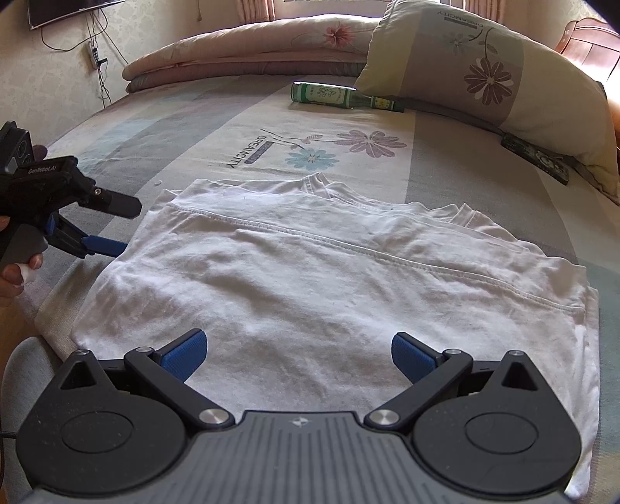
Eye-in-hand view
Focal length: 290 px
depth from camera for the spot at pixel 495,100 Approx. 41.4 centimeters.
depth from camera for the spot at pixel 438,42 Approx. 41.7 centimeters.
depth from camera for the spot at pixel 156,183 Approx. 36.6 centimeters.
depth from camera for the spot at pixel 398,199 Approx. 31.3 centimeters.
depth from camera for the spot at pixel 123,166 Approx. 43.0 centimeters.
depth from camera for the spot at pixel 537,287 Approx. 20.6 centimeters.
